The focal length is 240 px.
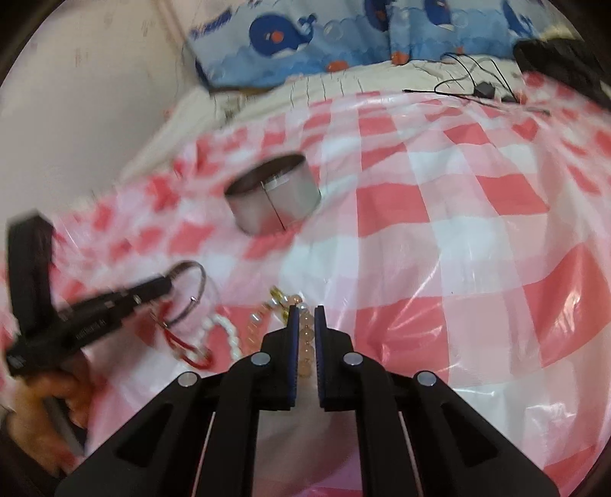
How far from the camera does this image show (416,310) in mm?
118

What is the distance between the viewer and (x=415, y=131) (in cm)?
26.7

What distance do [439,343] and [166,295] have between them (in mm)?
213

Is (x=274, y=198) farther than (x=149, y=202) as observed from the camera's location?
No

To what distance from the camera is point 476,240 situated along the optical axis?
0.410 ft

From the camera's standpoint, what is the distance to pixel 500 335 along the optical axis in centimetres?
8.9

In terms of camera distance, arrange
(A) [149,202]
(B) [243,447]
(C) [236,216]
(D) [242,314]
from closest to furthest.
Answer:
(B) [243,447], (D) [242,314], (C) [236,216], (A) [149,202]

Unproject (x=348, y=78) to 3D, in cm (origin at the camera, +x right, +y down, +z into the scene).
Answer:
(13.2, -57.4, 59.1)

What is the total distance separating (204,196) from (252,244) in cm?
14.9

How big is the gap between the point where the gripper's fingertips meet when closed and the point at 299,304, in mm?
21

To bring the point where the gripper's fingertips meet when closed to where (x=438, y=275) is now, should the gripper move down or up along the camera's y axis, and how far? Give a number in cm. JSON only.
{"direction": "up", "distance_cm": 2.5}

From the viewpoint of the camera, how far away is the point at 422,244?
139 millimetres

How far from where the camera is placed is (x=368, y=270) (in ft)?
0.484

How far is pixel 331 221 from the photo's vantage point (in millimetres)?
191

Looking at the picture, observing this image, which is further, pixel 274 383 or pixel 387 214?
pixel 387 214

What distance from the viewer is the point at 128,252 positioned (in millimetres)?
295

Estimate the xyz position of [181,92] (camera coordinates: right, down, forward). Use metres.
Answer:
(-0.621, -0.809, 0.827)

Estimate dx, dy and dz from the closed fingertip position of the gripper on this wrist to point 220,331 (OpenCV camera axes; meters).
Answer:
(-0.064, 0.018, 0.029)

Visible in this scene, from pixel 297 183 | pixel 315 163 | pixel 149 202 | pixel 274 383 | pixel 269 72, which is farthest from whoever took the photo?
pixel 269 72

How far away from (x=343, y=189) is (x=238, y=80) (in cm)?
91.0

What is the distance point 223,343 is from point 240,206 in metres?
0.130

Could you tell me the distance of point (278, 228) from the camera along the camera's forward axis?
230 mm

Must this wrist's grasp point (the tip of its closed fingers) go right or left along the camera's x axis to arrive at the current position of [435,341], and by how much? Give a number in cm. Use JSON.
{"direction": "right", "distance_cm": 6.6}

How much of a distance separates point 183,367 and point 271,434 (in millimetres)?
90

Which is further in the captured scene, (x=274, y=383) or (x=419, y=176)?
(x=419, y=176)

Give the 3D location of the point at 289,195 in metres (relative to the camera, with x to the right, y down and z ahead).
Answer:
(-0.016, -0.058, 0.216)

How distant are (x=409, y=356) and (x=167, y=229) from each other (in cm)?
30.4
